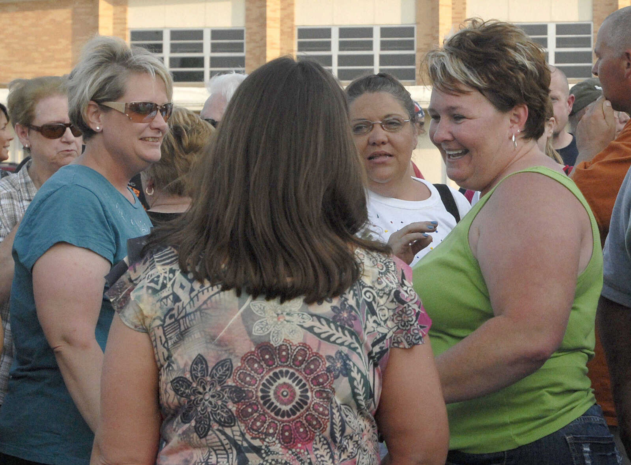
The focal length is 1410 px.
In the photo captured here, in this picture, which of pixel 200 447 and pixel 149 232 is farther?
pixel 149 232

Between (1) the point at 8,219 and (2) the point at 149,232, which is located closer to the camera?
(2) the point at 149,232

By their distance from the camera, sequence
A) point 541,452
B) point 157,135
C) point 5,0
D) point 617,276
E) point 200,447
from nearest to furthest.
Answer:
1. point 200,447
2. point 541,452
3. point 617,276
4. point 157,135
5. point 5,0

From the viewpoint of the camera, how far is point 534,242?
3773mm

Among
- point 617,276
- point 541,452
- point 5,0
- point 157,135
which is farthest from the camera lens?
point 5,0

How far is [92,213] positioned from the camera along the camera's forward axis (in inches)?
189

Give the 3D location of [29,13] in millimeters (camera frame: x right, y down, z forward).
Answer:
(-10429, -7993, 51406)

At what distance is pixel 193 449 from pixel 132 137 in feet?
8.98

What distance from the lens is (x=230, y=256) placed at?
10.2ft

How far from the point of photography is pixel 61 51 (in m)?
50.9

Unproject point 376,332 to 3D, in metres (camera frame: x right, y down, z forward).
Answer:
(0.14, 0.22, 3.17)

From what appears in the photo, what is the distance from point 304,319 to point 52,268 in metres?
1.71

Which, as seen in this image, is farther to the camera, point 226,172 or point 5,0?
point 5,0

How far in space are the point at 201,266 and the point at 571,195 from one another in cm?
136

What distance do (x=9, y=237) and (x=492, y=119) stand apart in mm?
2356

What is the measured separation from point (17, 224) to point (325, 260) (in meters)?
3.86

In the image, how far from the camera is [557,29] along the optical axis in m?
48.7

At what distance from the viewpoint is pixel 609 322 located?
16.4 feet

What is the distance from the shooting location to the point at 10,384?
5086 mm

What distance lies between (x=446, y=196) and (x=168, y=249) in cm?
413

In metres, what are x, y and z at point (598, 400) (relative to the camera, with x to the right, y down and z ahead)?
(1.17, 0.69, 5.80)

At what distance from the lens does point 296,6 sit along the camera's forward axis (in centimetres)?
4966

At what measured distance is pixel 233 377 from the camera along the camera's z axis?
301 cm
